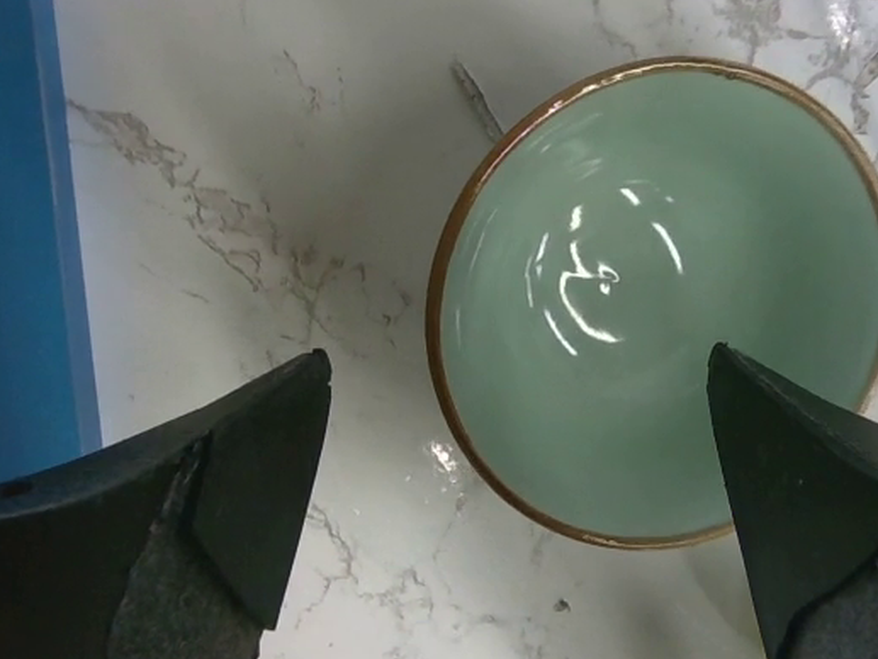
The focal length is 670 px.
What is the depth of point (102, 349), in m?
0.192
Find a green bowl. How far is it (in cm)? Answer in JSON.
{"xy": [681, 204], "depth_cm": 19.9}
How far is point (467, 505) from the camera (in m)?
0.224
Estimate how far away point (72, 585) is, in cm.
6.5
